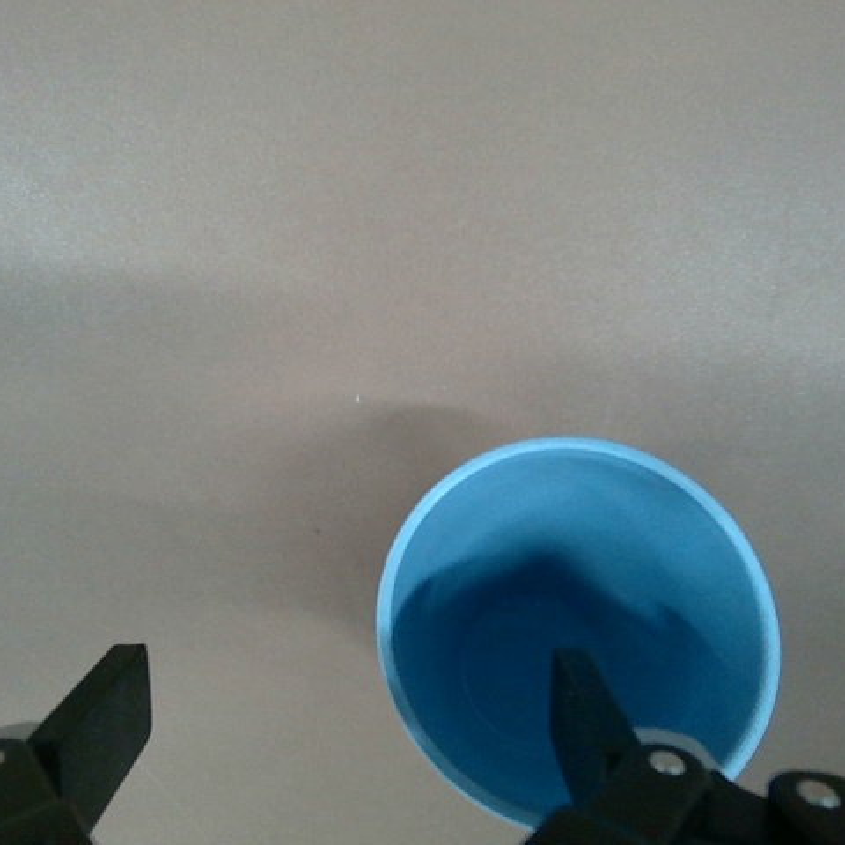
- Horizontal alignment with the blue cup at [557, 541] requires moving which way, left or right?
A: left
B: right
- B
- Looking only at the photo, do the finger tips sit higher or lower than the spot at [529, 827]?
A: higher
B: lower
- A
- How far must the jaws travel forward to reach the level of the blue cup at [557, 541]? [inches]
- 0.8 inches
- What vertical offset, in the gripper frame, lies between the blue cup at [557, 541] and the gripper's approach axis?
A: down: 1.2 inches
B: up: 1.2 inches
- B
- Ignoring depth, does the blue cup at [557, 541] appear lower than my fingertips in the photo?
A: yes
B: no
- B
